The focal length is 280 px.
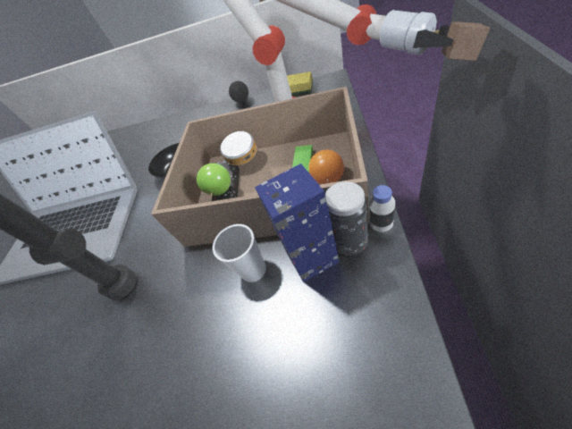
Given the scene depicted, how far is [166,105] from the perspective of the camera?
46.55 inches

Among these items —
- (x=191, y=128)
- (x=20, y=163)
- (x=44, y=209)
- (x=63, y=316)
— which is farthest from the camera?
(x=44, y=209)

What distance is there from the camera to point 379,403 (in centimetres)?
37.1

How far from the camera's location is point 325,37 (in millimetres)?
997

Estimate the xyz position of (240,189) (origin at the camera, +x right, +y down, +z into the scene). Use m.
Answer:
(-0.111, -0.060, 0.687)

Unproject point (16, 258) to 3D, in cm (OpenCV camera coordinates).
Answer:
(-69.6, 11.4, 72.4)

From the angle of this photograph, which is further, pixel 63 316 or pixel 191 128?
pixel 191 128

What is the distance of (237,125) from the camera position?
0.714 meters

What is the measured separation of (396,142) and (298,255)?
1.575 metres

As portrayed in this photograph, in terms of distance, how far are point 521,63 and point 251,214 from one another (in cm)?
64.7

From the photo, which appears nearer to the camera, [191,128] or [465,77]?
[191,128]

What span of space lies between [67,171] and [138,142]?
9.93 inches

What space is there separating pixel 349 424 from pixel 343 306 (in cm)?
15.6

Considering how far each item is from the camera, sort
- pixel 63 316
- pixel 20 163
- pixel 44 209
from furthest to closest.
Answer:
pixel 44 209 → pixel 20 163 → pixel 63 316

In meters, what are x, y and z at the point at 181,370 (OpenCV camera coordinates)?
(-0.171, 0.256, 0.461)

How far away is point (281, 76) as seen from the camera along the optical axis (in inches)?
28.93

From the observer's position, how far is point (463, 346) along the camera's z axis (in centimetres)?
103.6

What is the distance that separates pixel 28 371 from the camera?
530 millimetres

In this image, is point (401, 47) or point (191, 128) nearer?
point (401, 47)

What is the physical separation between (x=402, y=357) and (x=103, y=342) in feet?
1.729

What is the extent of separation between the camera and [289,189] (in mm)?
376

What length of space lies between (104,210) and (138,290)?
30.4cm

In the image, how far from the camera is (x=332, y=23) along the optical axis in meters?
0.673
